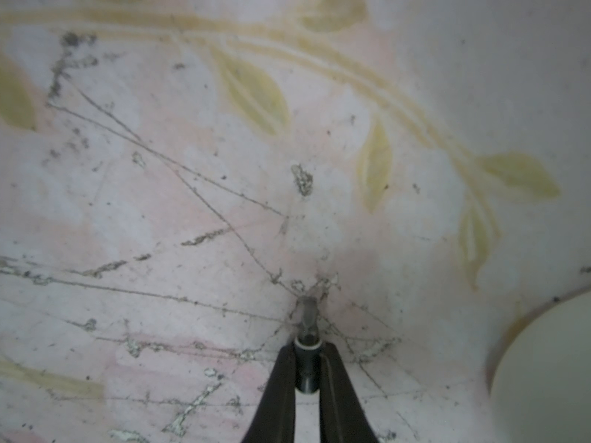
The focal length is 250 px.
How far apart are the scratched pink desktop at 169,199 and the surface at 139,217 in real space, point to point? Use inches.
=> 0.5
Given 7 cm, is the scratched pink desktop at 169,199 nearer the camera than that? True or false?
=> false
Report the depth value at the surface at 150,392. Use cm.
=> 10.7
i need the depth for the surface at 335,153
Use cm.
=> 7.8
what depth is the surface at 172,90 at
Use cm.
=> 7.6
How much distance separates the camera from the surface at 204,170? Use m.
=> 0.082
